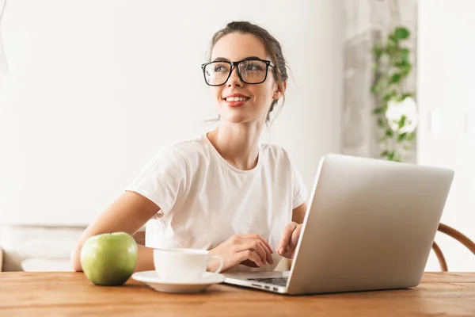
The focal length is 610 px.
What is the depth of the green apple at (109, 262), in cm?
109.1
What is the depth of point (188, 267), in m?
1.05
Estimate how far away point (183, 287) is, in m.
1.04
